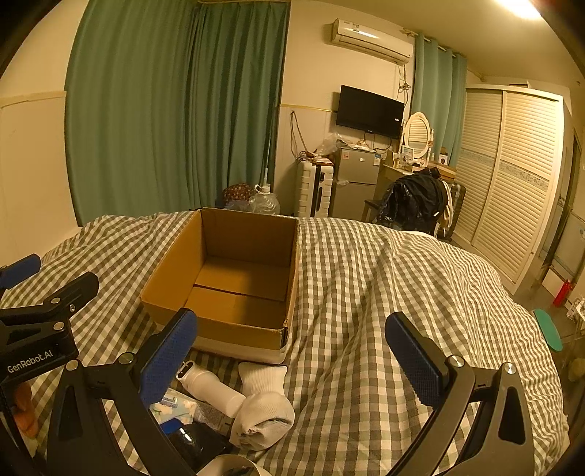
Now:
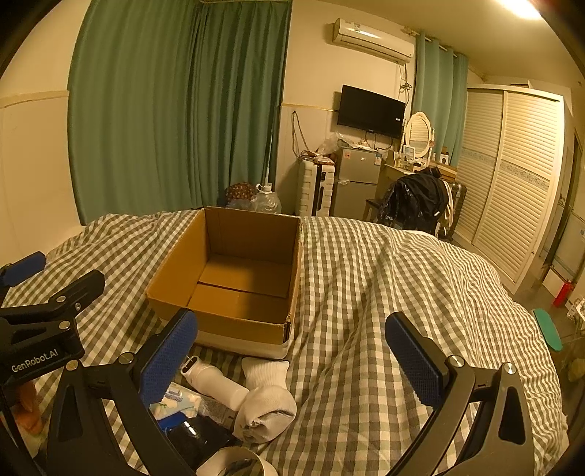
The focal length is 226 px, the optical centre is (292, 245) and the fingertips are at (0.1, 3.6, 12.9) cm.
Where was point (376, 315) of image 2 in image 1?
[376, 319]
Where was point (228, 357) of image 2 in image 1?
[224, 362]
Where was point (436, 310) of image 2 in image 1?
[438, 313]
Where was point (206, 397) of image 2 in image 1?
[202, 403]
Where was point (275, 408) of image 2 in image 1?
[272, 416]
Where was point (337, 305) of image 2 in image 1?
[336, 309]
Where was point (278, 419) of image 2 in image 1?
[275, 427]
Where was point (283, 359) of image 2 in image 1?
[281, 364]
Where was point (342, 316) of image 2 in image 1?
[341, 319]
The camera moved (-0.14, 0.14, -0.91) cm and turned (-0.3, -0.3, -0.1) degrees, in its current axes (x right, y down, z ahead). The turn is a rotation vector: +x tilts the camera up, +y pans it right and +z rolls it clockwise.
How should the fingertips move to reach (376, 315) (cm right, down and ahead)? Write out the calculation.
Match in image 1: (376, 319)
Lens distortion: small
With the camera's turn undone = (376, 319) rotated by (0.3, 0.3, 0.1) degrees = (377, 318)
Parallax in y = 318 - 315 = 3 px, too small to triangulate
Depth by eye ~ 27.6 cm
Right of the camera ~ 11.1 cm
Down from the camera ~ 9.3 cm
From the fingertips = (right, down, depth) - fingertips = (11.1, 9.3, 27.6) - (0.1, 3.6, 12.9) = (11.0, 5.7, 14.7) cm
Between the fingers? no
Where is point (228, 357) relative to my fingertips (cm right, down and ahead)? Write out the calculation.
Match in image 1: (224, 362)
Lens distortion: too large to triangulate
Depth by eye ~ 28.4 cm
Right of the camera ~ -9.1 cm
Down from the camera ~ 16.0 cm
From the fingertips = (right, down, depth) - fingertips = (-9.1, 16.0, 28.4) - (0.1, 3.6, 12.9) = (-9.2, 12.4, 15.5) cm
Between the fingers? no
